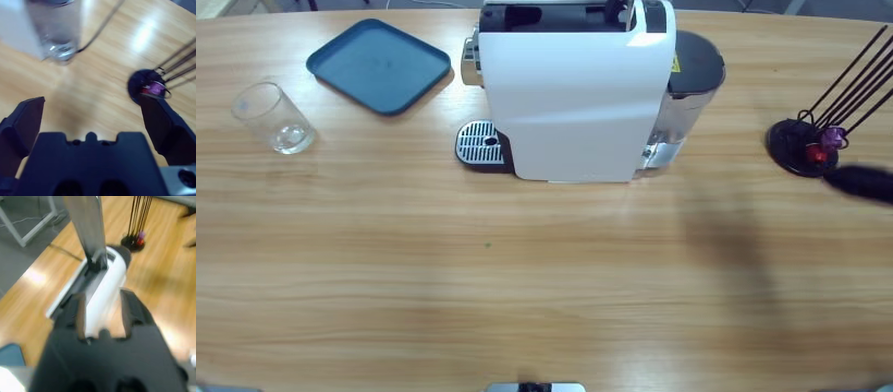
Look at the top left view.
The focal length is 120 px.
**In this image, which is closer: the capsule holder at pixel column 147, row 88 or the spot at pixel column 68, row 39?
[a] the spot at pixel column 68, row 39 [b] the capsule holder at pixel column 147, row 88**
a

**Give me the range from the camera to the spot at pixel column 193, row 157.
[a] 0.125 m [b] 0.063 m**
b

**From this vantage point, how far off is the spot at pixel column 62, row 51?
[a] 0.032 m [b] 0.266 m [c] 0.065 m [d] 0.131 m**
b

**Which has more distance from the camera: the spot at pixel column 34, row 95 or the spot at pixel column 127, row 80?
[a] the spot at pixel column 127, row 80 [b] the spot at pixel column 34, row 95**
a

